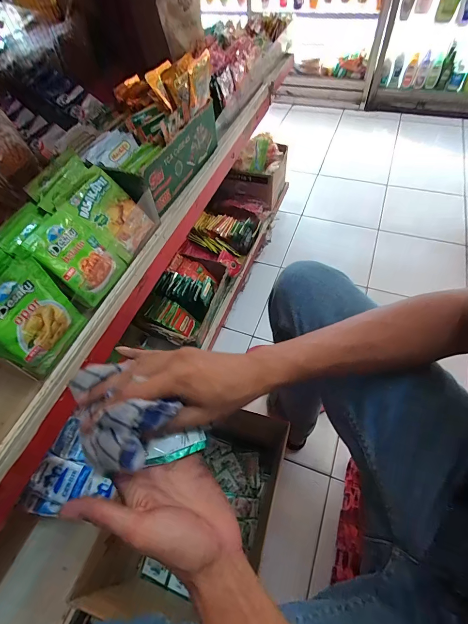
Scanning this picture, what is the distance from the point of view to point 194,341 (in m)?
0.80

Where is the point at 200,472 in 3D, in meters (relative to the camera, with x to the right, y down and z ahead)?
(-0.032, 0.154, 0.299)

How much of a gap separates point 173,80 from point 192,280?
47.0 centimetres

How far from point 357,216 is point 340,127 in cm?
56.5

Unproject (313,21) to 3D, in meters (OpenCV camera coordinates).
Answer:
(0.402, -1.468, 1.576)

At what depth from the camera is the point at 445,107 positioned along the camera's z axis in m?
1.49

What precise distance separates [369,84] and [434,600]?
196.0cm

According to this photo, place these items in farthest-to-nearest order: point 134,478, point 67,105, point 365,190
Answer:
point 365,190, point 67,105, point 134,478

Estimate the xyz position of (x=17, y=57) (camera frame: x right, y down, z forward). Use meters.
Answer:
(-0.443, -0.520, 0.638)

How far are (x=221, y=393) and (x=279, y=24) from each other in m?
1.08

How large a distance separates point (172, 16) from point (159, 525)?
0.91 meters

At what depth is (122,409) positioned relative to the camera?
0.24m

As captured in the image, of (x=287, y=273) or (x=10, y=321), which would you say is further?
(x=287, y=273)

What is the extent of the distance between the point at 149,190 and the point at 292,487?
0.70 metres

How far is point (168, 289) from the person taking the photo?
0.85 m

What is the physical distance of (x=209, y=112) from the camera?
58.0 centimetres

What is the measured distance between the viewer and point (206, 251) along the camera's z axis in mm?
989

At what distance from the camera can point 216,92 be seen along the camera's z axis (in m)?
0.63

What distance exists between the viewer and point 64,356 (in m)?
0.40

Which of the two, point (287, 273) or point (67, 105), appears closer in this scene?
point (287, 273)

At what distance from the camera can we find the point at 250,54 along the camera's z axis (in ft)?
2.38

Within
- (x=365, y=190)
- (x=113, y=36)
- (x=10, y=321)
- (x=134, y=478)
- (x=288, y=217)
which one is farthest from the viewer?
(x=365, y=190)

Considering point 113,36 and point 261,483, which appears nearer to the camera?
point 261,483
